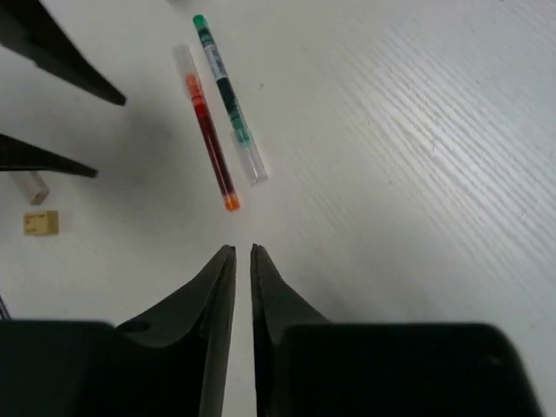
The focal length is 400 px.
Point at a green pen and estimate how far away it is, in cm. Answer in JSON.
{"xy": [252, 161], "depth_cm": 29.3}
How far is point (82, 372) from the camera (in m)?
0.03
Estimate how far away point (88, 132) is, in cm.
36.0
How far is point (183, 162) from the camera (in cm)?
31.8
